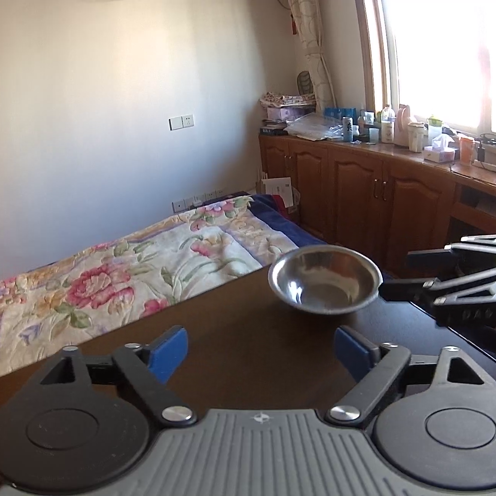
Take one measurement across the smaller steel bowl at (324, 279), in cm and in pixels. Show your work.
Real span ≈ 13.1 cm
Edge pixels: (268, 279), (382, 279)
Span in pixels = 382 − 268 = 114 px
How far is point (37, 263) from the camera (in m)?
1.522
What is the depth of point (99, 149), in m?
1.477
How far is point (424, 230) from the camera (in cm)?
111.1
